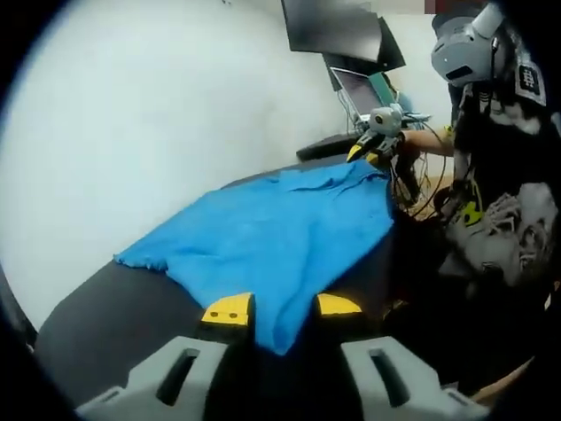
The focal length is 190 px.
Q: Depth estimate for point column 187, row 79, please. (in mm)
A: 667 millimetres or so.
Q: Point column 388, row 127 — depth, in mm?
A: Approximately 367 millimetres.
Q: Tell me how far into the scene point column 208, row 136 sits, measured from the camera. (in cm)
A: Looks like 79.7 centimetres.
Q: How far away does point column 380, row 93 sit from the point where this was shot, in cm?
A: Point column 380, row 93 sits about 71.7 centimetres away.
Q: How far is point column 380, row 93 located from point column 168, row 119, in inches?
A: Somewhere around 39.7 inches.
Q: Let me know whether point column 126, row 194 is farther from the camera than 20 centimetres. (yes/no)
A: yes
